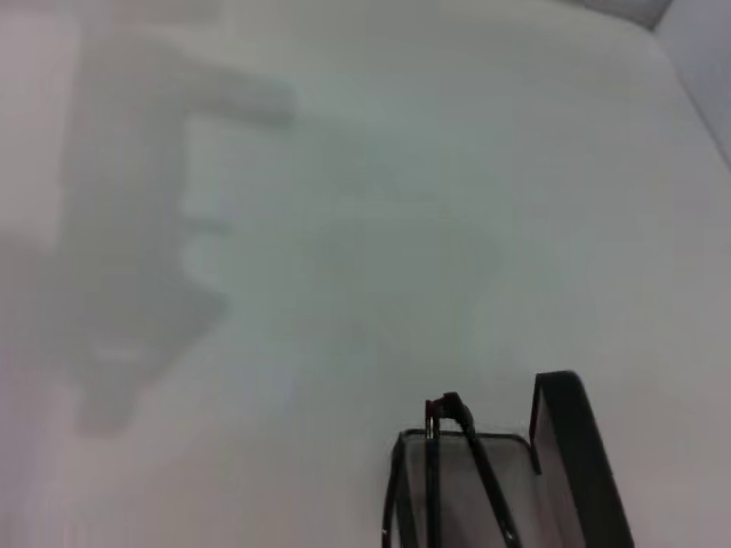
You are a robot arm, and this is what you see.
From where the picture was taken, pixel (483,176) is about 46.4 centimeters away.
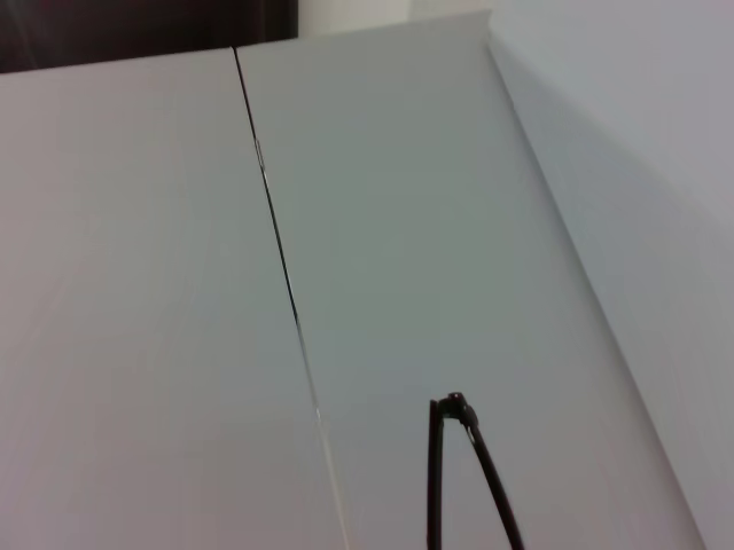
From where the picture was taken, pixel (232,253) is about 73.1 centimeters away.
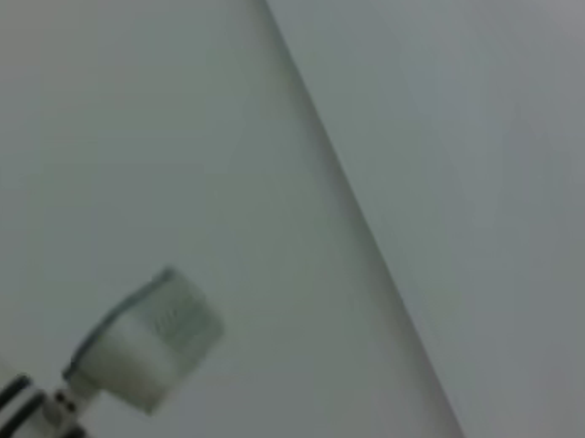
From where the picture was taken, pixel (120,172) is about 89.4 centimeters away.
